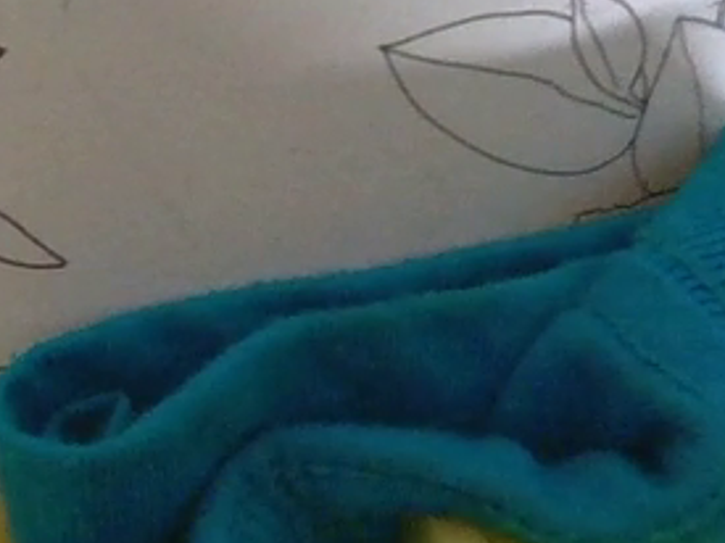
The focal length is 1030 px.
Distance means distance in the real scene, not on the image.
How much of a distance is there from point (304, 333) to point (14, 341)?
0.080ft

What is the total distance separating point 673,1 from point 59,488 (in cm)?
6.6

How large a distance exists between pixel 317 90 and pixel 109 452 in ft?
0.109

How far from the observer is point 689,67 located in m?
0.096

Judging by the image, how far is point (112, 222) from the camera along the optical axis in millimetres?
83

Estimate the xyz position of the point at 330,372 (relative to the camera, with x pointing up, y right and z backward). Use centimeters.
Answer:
(-0.8, -0.3, -8.4)

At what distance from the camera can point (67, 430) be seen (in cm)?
8.3

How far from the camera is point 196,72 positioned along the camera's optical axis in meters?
0.080

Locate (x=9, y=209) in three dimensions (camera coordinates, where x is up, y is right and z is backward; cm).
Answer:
(0.5, -2.8, -7.9)

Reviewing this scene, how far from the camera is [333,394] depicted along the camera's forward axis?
85 mm

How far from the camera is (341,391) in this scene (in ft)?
0.278

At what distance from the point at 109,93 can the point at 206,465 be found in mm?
30

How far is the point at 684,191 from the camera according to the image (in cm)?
9.5

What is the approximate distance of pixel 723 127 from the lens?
10.0 cm

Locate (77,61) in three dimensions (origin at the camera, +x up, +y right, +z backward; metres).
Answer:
(0.016, -0.022, -0.077)

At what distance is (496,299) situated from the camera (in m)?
0.087

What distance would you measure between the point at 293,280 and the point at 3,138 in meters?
0.028
